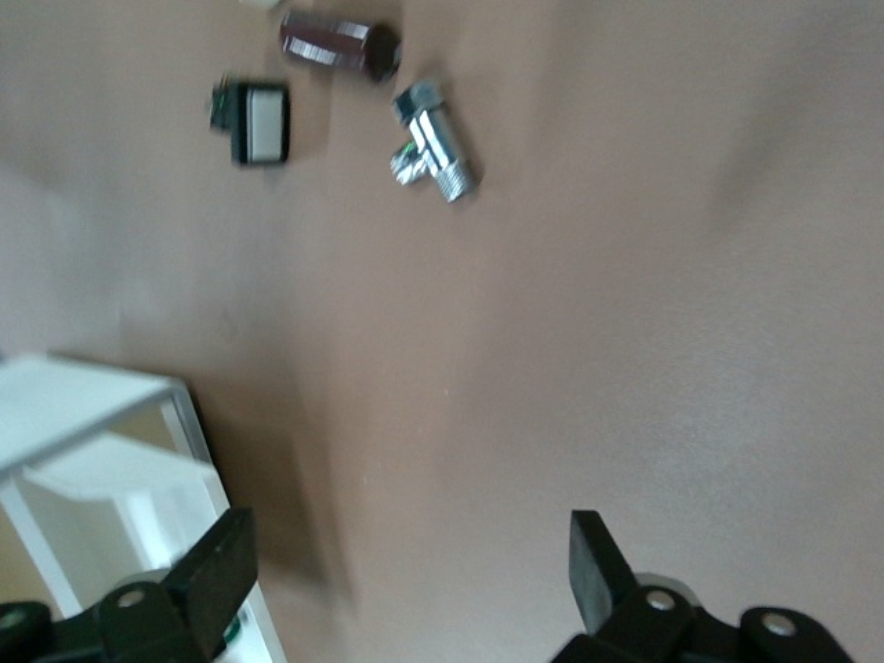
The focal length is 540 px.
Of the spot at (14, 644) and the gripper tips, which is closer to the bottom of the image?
the spot at (14, 644)
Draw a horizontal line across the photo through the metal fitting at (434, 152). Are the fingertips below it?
yes
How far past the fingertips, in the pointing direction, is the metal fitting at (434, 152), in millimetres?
117 millimetres
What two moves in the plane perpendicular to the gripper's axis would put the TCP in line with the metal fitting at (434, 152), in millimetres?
4 millimetres to the right; 145 millimetres up
